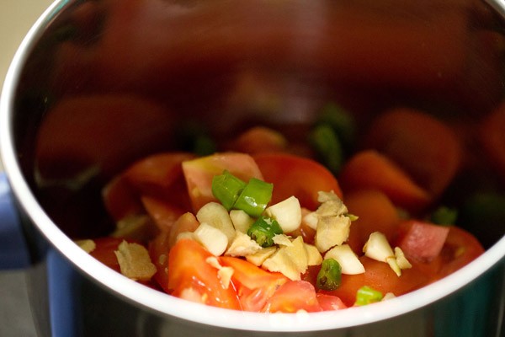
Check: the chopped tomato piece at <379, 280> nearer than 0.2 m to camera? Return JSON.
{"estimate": false}
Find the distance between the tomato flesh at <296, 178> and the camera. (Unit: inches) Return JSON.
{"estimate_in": 14.8}
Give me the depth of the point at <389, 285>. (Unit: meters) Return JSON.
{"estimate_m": 0.345}
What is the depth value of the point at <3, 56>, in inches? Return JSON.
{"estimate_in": 16.6}
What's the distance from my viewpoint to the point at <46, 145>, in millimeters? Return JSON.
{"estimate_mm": 334}
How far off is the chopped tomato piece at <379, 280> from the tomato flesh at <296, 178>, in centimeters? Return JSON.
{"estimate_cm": 5.4}
